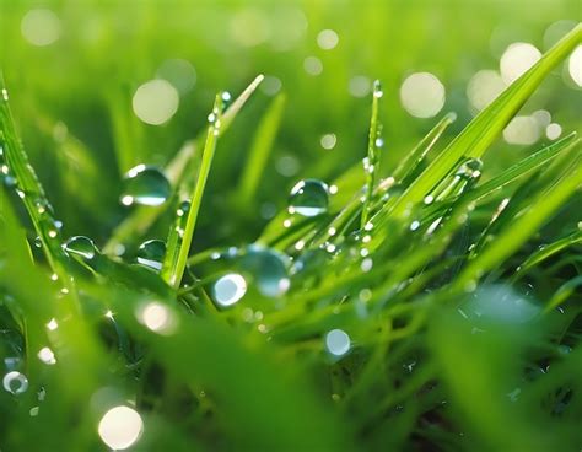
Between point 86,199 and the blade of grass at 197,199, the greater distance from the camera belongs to point 86,199.
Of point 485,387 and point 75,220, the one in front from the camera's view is point 485,387.
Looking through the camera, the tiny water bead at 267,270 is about 0.120 m away.
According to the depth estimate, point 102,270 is 0.129 m from the camera.
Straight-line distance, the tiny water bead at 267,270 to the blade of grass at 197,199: 0.013 m.
